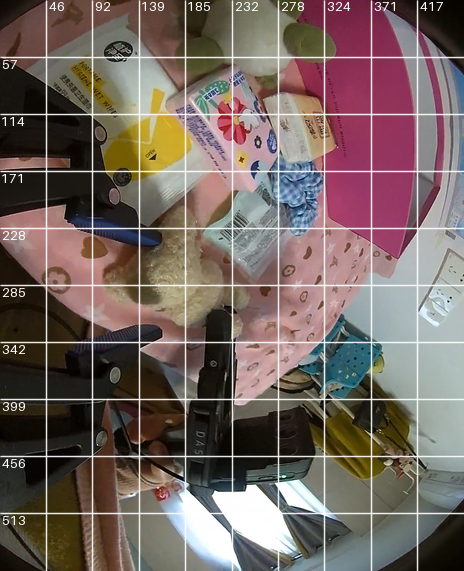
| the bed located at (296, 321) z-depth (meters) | 0.329 |
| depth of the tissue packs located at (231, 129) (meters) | 0.098 |
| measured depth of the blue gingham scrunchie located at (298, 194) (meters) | 0.163 |
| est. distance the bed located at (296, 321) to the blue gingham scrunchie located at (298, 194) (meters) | 0.220 |
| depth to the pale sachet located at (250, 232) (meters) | 0.176 |
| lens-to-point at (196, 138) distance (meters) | 0.103 |
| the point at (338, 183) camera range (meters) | 0.192 |
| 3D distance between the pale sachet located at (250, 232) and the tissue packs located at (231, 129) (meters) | 0.091 |
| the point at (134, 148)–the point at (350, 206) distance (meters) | 0.220 |
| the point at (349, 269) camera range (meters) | 0.357 |
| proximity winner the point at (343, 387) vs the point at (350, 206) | point at (350, 206) |
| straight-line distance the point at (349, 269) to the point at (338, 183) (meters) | 0.220 |
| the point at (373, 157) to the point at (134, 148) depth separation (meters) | 0.030 |
